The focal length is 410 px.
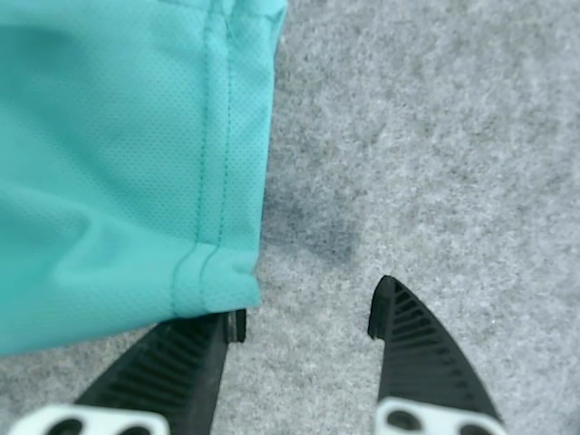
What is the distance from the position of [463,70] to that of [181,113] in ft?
0.290

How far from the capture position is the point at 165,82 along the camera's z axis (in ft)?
0.364

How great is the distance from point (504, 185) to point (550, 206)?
18mm

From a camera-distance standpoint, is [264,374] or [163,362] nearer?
[163,362]

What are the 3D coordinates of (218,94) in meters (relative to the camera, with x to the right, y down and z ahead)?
(-0.021, -0.034, 0.113)

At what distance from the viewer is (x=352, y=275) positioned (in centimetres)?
14.1

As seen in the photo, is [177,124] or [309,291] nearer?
[177,124]

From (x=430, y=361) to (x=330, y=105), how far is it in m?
0.081

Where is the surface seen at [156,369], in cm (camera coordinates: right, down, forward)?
(-3.0, 3.3, 8.9)

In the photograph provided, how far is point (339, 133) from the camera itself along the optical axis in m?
0.133

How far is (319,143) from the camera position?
13.3 centimetres

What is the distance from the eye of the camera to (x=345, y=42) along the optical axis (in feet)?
0.420

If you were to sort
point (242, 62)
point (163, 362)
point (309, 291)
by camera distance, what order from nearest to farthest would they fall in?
point (163, 362), point (242, 62), point (309, 291)

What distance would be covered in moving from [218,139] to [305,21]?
1.85 inches

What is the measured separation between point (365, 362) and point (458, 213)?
0.201 feet

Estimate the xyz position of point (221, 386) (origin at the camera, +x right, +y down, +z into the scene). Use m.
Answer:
(-0.027, 0.060, 0.146)

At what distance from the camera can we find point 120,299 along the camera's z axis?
0.344ft

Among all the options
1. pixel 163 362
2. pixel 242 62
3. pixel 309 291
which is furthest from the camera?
pixel 309 291

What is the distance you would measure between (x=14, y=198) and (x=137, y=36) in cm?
5.6

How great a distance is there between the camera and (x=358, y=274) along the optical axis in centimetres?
14.1

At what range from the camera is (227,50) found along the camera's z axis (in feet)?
0.369

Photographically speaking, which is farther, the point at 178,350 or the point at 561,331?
the point at 561,331

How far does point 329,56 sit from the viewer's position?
12.9 cm
